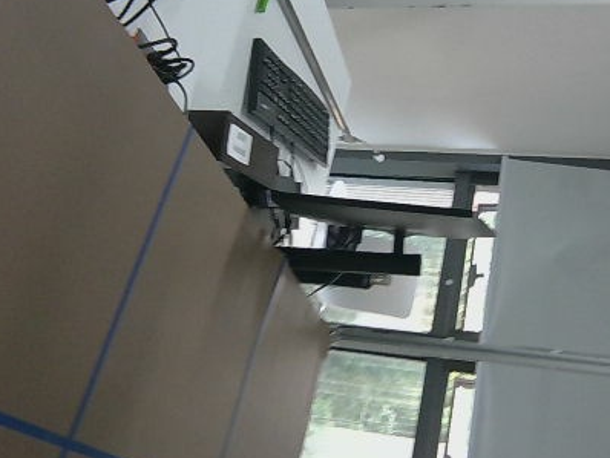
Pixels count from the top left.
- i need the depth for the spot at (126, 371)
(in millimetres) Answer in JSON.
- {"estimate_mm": 798}
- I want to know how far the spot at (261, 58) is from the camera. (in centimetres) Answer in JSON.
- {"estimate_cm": 124.9}
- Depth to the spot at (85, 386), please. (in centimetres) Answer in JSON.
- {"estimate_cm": 73.3}
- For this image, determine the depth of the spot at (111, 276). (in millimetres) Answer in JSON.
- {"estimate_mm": 758}
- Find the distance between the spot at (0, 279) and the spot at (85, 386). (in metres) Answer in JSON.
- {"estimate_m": 0.167}
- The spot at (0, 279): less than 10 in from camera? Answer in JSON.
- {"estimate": false}
